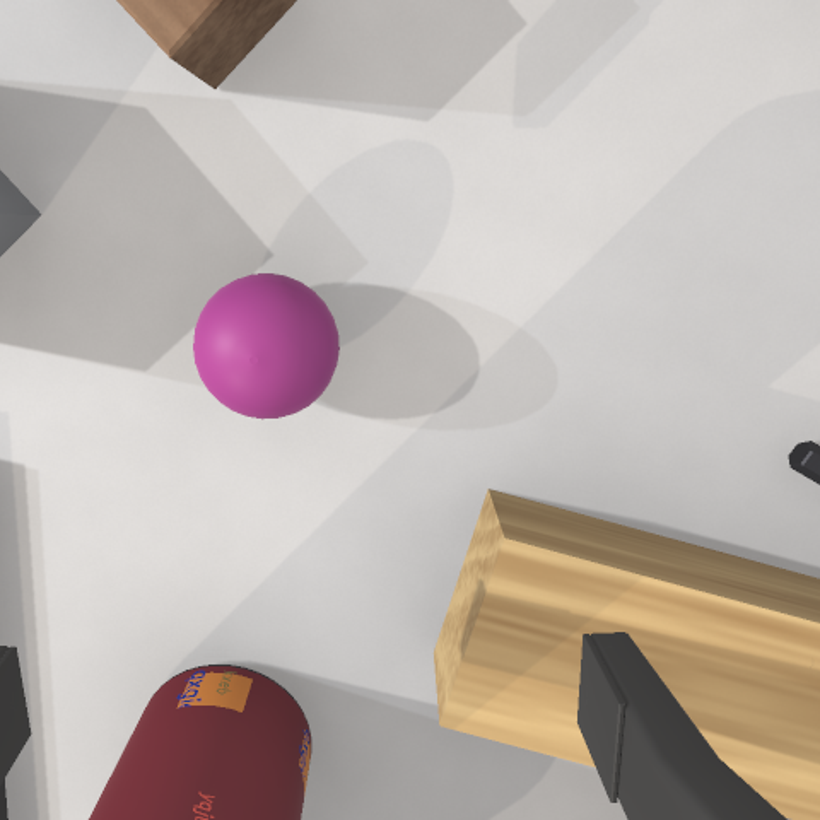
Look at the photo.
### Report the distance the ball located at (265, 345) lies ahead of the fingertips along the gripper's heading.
approx. 5.4 cm

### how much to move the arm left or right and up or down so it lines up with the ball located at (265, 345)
left by 1.1 cm, then up by 4.8 cm

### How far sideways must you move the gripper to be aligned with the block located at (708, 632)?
right by 9.5 cm

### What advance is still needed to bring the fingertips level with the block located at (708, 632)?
approx. 4.8 cm

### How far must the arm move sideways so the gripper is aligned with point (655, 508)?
right by 9.3 cm

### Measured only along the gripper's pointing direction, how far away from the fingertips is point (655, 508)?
approx. 8.3 cm

